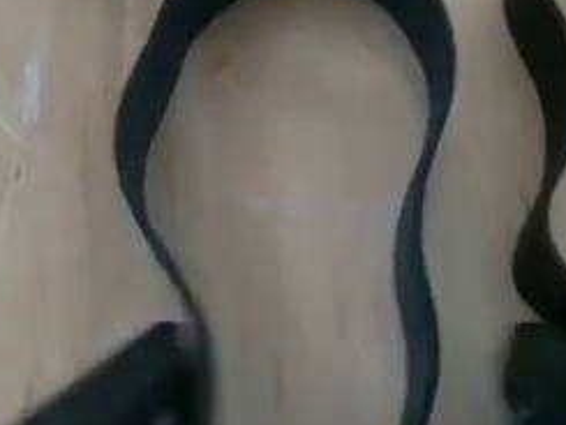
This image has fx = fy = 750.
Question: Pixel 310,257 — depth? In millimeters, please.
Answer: 108 millimeters

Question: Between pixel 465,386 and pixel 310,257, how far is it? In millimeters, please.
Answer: 28 millimeters

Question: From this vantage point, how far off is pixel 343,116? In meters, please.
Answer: 0.117 meters

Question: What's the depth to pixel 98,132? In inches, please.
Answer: 4.7 inches

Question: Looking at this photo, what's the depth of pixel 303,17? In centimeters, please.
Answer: 12.6 centimeters

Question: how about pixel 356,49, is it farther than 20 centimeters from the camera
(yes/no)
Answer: no

